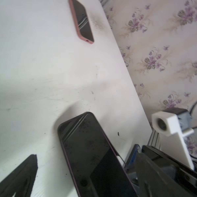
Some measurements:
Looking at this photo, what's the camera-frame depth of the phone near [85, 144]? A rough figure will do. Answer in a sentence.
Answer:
The range from the camera to the phone near [85, 144] is 0.19m.
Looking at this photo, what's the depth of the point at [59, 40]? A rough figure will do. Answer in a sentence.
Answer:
The range from the camera to the point at [59, 40] is 0.27m.
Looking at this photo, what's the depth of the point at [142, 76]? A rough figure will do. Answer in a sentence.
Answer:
The range from the camera to the point at [142, 76] is 0.67m.
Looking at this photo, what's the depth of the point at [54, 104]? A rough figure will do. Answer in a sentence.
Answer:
The range from the camera to the point at [54, 104] is 0.21m.
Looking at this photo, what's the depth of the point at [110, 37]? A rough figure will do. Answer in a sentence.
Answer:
The range from the camera to the point at [110, 37] is 0.55m.
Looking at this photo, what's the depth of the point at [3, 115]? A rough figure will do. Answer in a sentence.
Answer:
The range from the camera to the point at [3, 115] is 0.14m.
